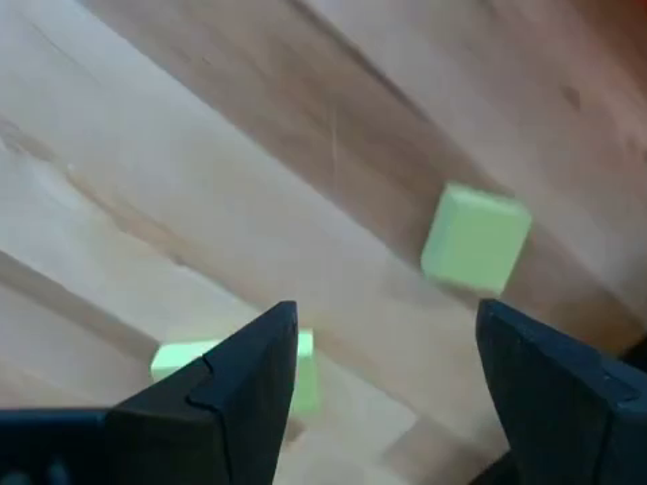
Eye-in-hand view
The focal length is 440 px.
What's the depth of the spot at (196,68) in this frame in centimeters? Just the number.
14.0
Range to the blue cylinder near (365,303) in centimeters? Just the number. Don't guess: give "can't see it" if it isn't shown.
can't see it
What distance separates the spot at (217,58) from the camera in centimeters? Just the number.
13.9
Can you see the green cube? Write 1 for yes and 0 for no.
1
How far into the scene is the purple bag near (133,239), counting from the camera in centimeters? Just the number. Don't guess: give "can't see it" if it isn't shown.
can't see it
